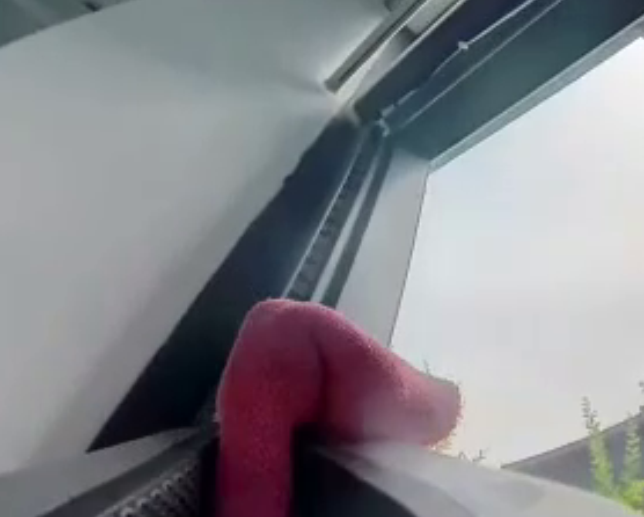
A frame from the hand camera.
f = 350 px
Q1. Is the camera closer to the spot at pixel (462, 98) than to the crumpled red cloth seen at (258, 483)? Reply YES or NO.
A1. NO.

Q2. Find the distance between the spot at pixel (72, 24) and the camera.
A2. In camera coordinates, the spot at pixel (72, 24) has a depth of 8.5 inches.

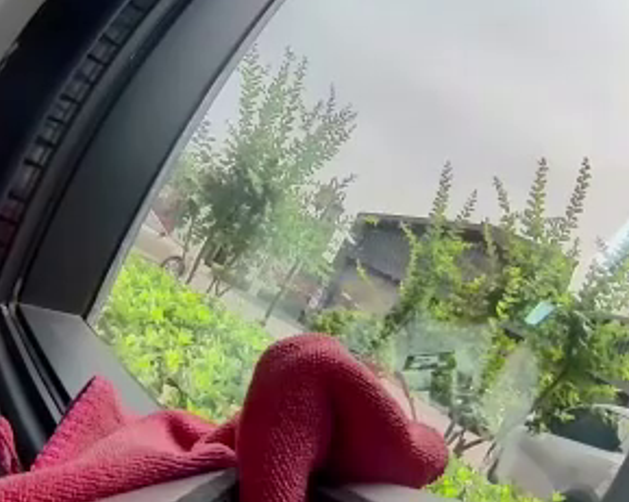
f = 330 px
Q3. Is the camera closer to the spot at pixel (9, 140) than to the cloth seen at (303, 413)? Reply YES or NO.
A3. NO.

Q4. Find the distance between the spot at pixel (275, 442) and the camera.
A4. In camera coordinates, the spot at pixel (275, 442) has a depth of 3.2 inches.

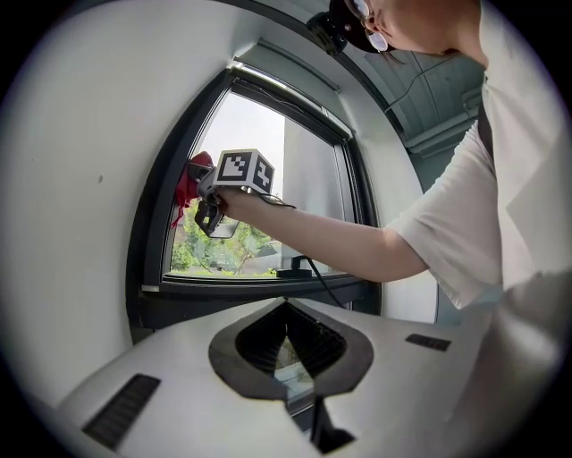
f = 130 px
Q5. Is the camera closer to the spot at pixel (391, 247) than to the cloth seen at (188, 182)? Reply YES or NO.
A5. YES.

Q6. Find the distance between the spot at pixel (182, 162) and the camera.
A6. In camera coordinates, the spot at pixel (182, 162) has a depth of 8.7 inches.

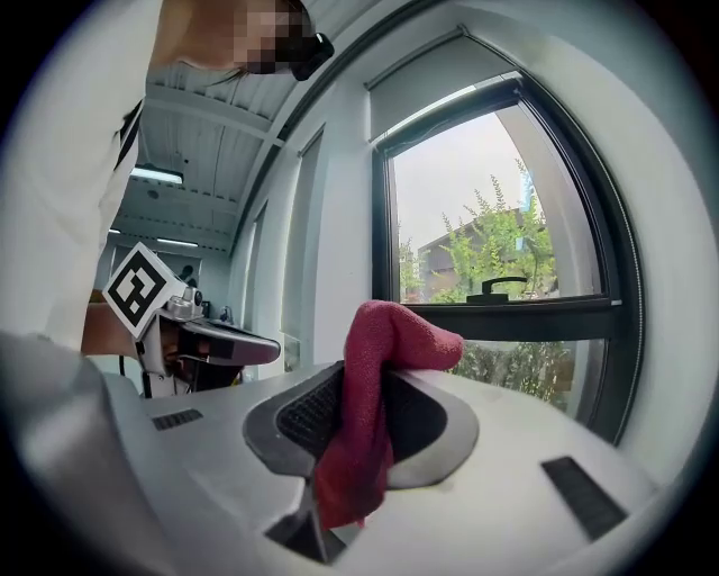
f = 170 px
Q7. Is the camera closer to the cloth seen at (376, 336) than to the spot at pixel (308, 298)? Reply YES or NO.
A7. YES.

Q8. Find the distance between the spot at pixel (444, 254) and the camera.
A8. In camera coordinates, the spot at pixel (444, 254) has a depth of 23.7 inches.

